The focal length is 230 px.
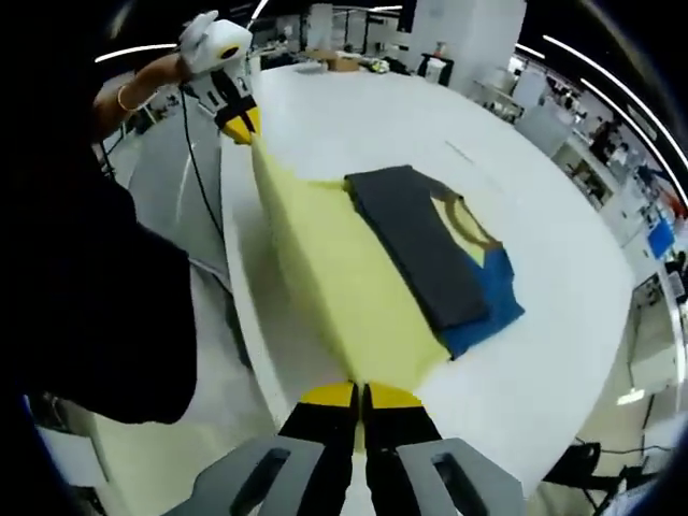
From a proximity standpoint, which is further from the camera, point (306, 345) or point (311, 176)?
point (311, 176)

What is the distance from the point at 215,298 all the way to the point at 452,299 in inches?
13.08

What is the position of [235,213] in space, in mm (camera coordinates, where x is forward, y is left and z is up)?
(344, 207, 110)

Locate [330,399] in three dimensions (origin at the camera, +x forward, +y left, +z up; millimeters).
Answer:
(89, 11, -53)

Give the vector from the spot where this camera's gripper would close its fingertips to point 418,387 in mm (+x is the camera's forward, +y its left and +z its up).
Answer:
(109, -61, -73)

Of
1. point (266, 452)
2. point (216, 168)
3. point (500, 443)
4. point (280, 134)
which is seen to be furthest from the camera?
point (280, 134)

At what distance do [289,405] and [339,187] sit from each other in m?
0.34

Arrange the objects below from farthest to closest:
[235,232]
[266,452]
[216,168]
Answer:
[216,168] > [235,232] > [266,452]

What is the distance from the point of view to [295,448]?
5.1 cm

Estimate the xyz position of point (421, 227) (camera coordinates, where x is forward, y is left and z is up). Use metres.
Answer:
(0.338, -0.102, 0.077)

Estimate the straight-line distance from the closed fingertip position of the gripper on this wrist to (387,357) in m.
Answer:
0.12

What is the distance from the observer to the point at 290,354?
0.25 metres

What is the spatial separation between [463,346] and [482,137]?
0.70m

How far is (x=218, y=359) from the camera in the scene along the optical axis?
0.774 ft

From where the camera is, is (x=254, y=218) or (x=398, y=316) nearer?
(x=398, y=316)

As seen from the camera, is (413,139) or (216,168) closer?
(216,168)

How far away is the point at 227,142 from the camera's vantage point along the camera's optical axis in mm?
473

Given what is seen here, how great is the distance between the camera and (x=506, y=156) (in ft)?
1.74

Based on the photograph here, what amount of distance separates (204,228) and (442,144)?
57.8cm

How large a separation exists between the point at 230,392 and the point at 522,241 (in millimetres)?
551

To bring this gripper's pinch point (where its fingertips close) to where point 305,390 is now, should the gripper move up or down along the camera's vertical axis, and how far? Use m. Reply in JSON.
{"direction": "down", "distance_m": 0.071}

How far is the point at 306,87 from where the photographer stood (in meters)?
0.72

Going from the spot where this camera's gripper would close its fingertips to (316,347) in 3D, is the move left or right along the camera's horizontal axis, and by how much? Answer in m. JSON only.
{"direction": "left", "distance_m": 0.057}

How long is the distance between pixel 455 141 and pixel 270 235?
1.833 ft

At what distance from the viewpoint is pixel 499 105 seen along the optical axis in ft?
6.01

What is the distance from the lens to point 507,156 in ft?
1.74

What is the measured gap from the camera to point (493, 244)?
337mm
